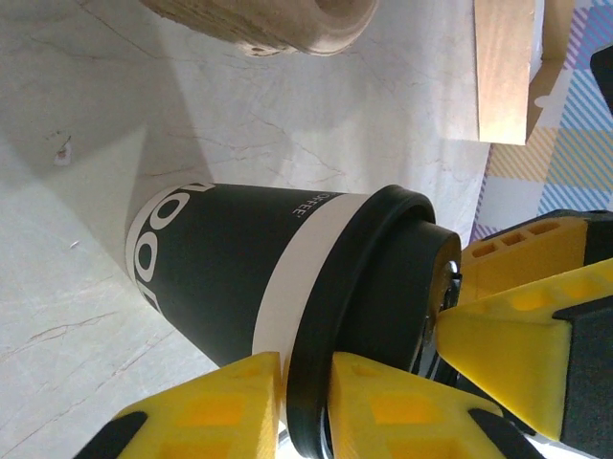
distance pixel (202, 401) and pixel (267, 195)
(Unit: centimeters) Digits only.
7.7
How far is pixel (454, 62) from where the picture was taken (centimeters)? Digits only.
39.8
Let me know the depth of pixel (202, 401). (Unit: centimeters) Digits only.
7.0
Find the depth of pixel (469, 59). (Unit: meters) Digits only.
0.430
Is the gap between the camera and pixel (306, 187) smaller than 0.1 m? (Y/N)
N
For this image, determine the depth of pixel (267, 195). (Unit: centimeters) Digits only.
13.2
